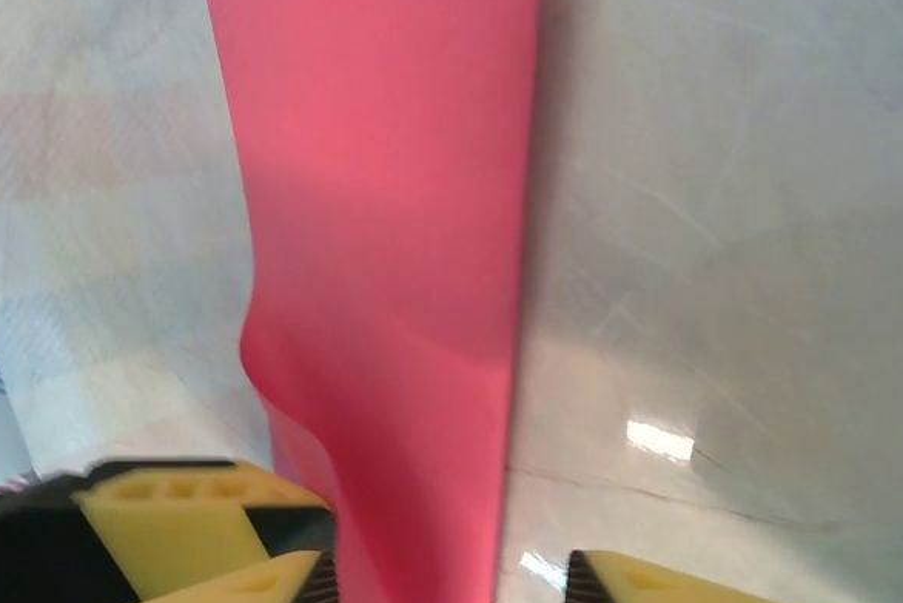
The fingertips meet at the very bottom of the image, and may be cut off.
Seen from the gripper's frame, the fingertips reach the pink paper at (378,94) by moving 1 centimetre to the left, 7 centimetres up and 6 centimetres forward.
